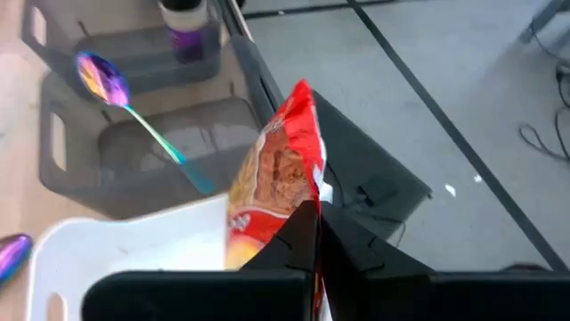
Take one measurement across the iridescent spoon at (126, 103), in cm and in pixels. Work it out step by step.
Physical size ~ 18.1 cm
Edge pixels: (77, 54), (214, 191)
Size in the image = sqrt((214 - 77)**2 + (191 - 54)**2) = 194 px
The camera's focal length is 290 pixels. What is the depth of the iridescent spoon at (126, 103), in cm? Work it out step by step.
Depth = focal length * physical size / size in the image = 290 * 18.1 / 194 = 27.1 cm
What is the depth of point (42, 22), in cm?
32.6
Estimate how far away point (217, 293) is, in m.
0.035
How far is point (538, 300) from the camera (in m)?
0.035
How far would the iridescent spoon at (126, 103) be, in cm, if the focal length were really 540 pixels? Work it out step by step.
Depth = focal length * physical size / size in the image = 540 * 18.1 / 194 = 50.4 cm
